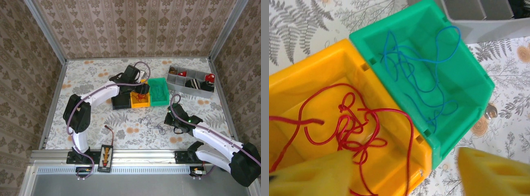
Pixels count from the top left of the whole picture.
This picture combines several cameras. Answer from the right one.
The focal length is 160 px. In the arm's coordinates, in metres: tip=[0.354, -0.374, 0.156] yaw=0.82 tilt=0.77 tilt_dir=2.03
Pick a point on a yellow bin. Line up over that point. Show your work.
Yellow bin: at (293, 86)
Going straight down, the gripper lands at: (372, 148)
Offset right in the image: about -0.084 m
Offset up in the image: about 0.059 m
Image right, in the arm's axes = (cos(yaw), sin(yaw)) = (cos(0.82), sin(0.82)) = (0.682, 0.731)
Image up, in the arm's axes = (-sin(yaw), cos(yaw)) = (-0.731, 0.682)
Move = offset right * image right + offset up * image up = -0.084 * (0.682, 0.731) + 0.059 * (-0.731, 0.682) = (-0.100, -0.021) m
Goal = tip + move = (0.354, -0.374) + (-0.100, -0.021) = (0.254, -0.395) m
Length of the move = sqrt((-0.100)^2 + (-0.021)^2) = 0.102 m
Lined up already (within 0.02 m)? 0.102 >= 0.02, so no
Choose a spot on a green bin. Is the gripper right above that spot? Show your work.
Green bin: at (473, 69)
Going straight down, the gripper lands at: (372, 148)
Offset right in the image: about 0.114 m
Offset up in the image: about 0.096 m
Image right, in the arm's axes = (cos(yaw), sin(yaw)) = (cos(0.82), sin(0.82)) = (0.682, 0.731)
Image up, in the arm's axes = (-sin(yaw), cos(yaw)) = (-0.731, 0.682)
Move = offset right * image right + offset up * image up = 0.114 * (0.682, 0.731) + 0.096 * (-0.731, 0.682) = (0.008, 0.149) m
Goal = tip + move = (0.354, -0.374) + (0.008, 0.149) = (0.362, -0.225) m
Length of the move = sqrt(0.008^2 + 0.149^2) = 0.149 m
Lined up (within 0.02 m)? 0.149 >= 0.02, so no
